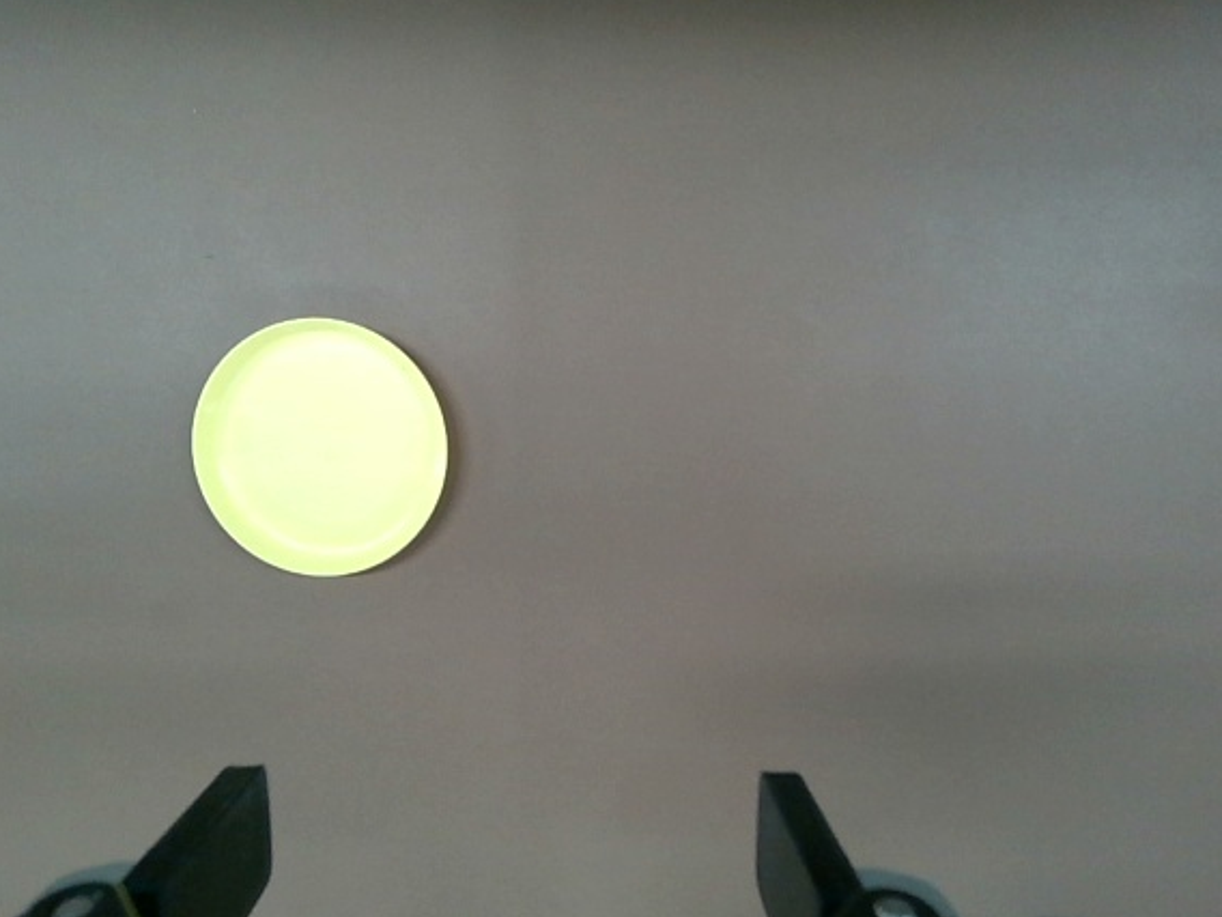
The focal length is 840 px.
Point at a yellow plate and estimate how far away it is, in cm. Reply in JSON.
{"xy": [321, 438], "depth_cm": 60.9}
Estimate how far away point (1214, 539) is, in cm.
59.5
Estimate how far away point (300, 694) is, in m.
0.635
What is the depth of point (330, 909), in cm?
65.4
